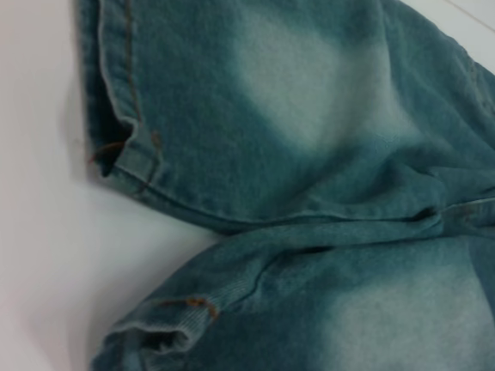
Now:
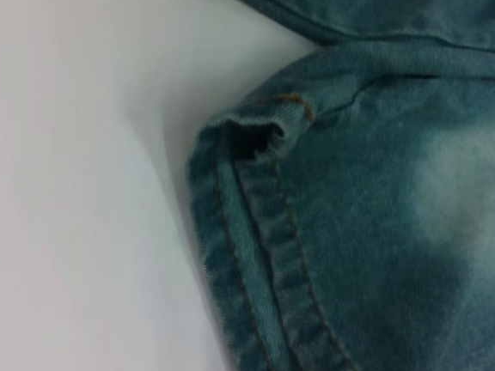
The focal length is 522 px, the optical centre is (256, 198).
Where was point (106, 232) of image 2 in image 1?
out of view
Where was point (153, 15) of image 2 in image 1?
[62, 226]
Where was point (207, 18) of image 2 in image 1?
[116, 222]
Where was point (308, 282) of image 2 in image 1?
out of view
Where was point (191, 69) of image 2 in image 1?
[98, 272]
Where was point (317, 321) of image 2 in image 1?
out of view
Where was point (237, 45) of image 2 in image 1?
[145, 242]
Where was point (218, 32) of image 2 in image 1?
[126, 233]
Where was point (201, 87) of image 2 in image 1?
[108, 286]
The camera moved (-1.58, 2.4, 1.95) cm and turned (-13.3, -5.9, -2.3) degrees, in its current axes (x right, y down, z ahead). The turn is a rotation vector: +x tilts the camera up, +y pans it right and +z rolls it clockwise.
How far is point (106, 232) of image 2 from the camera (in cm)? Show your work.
Same point in image 1: out of view, so can't triangulate
Depth by eye ≈ 16.0 cm
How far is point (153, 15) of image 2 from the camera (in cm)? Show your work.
Same point in image 1: (62, 226)
Lens distortion: small
Corrected for the turn = (62, 226) rotated by (13.3, 5.9, 2.3) degrees = (120, 98)
Parallax in y = 98 - 15 = 83 px
Pixels from centre = 98 - 198 = -100 px
Depth = (focal length · move down - pixels from centre · move ahead) / parallax = (522 · 2.4 - (-100) · 1.95) / 83 = (1252.8 - (-195)) / 83 = 1447.8 / 83 = 17.4 cm
